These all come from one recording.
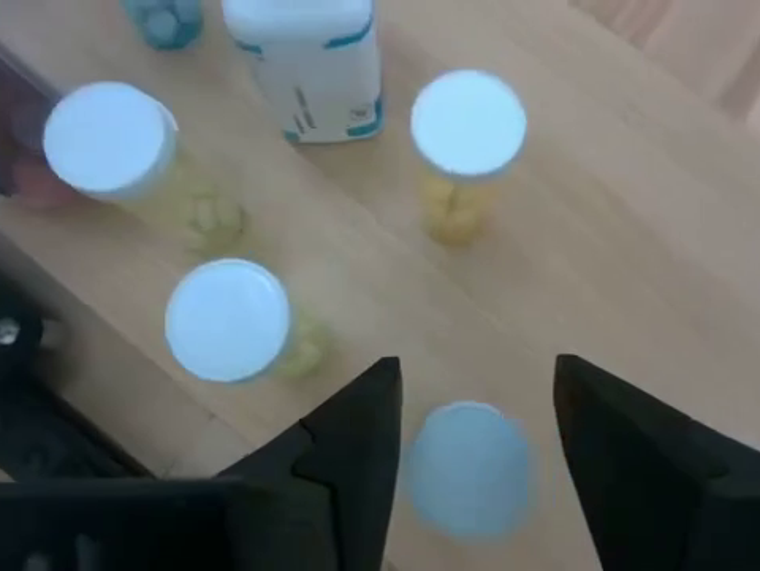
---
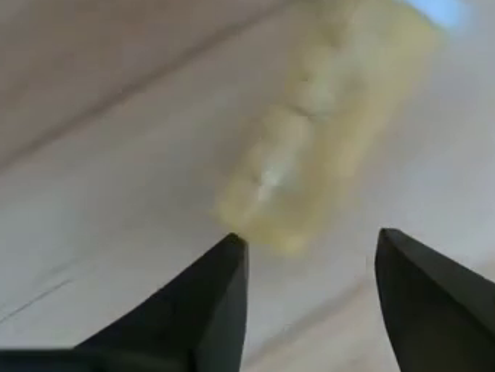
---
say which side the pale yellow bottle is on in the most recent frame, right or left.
right

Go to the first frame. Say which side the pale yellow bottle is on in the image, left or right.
left

